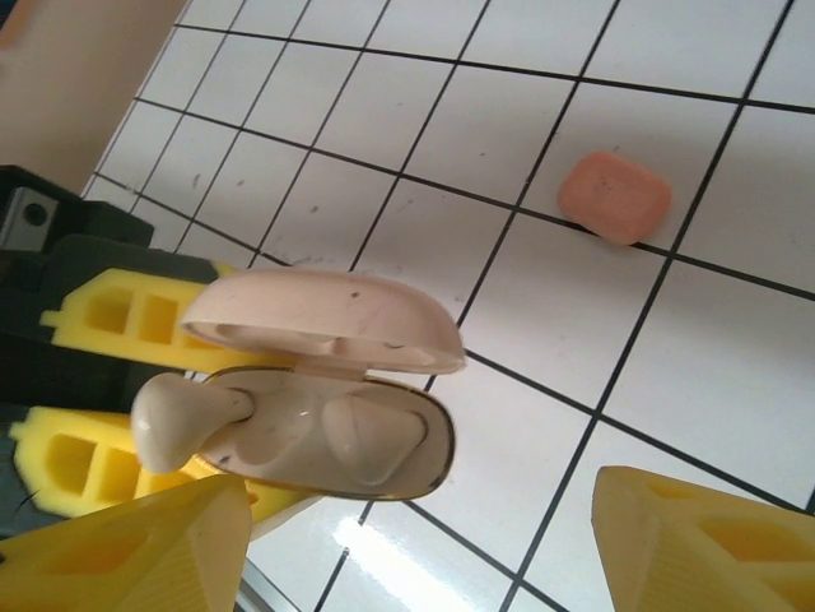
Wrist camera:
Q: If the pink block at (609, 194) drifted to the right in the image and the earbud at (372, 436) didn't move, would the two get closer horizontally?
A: no
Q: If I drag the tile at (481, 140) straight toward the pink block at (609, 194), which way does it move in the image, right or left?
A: right
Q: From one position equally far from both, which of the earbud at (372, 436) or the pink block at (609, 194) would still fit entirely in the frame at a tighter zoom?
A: the earbud
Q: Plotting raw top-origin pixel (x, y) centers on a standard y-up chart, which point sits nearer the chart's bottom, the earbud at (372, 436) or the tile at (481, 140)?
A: the tile
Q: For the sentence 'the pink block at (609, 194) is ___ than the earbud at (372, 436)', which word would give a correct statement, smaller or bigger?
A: bigger
